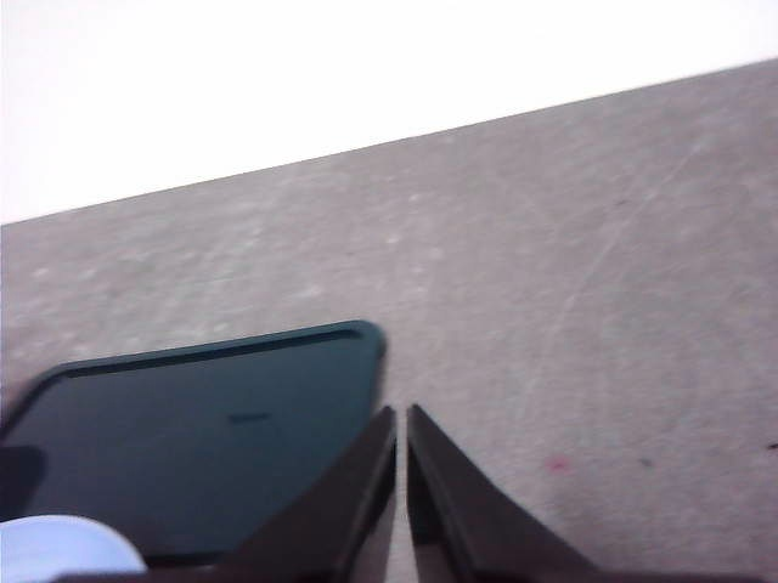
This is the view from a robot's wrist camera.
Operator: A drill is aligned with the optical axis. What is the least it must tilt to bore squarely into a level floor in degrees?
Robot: 58
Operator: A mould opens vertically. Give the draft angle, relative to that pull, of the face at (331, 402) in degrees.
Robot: 89
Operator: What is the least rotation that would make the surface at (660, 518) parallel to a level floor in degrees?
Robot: 0
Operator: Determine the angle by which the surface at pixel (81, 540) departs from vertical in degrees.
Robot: 39
